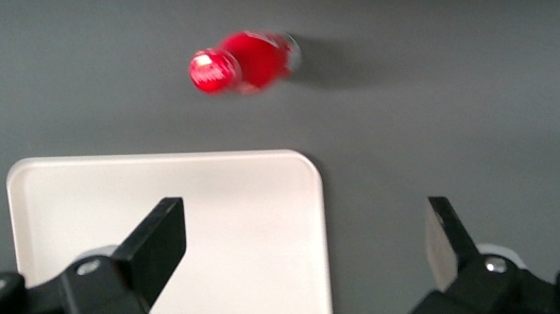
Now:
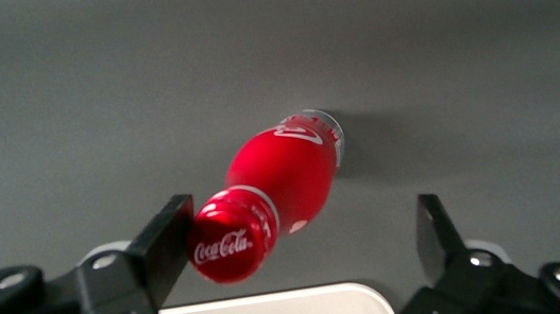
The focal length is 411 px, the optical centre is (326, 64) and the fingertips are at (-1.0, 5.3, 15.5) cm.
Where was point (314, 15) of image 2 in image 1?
out of view
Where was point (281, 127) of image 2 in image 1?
[251, 32]
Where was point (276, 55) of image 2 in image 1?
out of view
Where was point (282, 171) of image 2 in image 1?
[244, 50]
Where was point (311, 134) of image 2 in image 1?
[271, 40]
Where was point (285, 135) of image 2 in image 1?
[253, 36]
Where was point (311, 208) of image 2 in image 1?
[261, 79]
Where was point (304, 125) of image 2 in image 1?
[268, 35]
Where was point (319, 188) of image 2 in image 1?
[268, 70]
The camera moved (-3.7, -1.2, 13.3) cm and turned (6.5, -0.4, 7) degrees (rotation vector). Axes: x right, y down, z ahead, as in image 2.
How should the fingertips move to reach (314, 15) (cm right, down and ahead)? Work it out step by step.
Match in image 1: out of view, so can't triangulate
Depth ≈ 31.6 cm
Right of the camera = (x - centre x) · depth / focal length = (314 - 326) · 31.6 / 411 = -0.9 cm
Down from the camera = (y - centre y) · depth / focal length = (15 - 64) · 31.6 / 411 = -3.8 cm
From the fingertips = (right, down, depth) - fingertips = (-0.9, -3.8, 31.6) - (-1.0, 5.3, 15.5) = (0.1, -9.1, 16.1) cm
Would closing now pinch that exact spot? no
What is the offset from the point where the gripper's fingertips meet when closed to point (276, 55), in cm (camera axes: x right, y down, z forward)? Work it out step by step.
Match in image 1: out of view, so can't triangulate
Depth ≈ 31.8 cm
Right of the camera = (x - centre x) · depth / focal length = (276 - 326) · 31.8 / 411 = -3.9 cm
Down from the camera = (y - centre y) · depth / focal length = (55 - 64) · 31.8 / 411 = -0.7 cm
From the fingertips = (right, down, depth) - fingertips = (-3.9, -0.7, 31.8) - (-1.0, 5.3, 15.5) = (-2.9, -6.0, 16.3) cm
Would closing now pinch that exact spot? no
